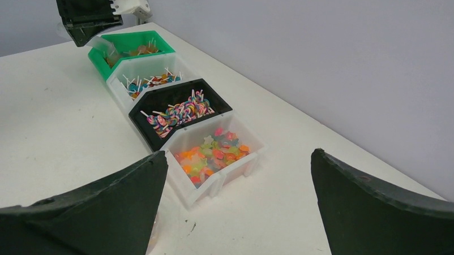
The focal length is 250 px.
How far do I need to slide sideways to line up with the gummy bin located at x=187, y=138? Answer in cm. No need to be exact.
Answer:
Left: 10cm.
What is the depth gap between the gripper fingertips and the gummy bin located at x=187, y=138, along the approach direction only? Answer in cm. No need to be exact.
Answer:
20cm.
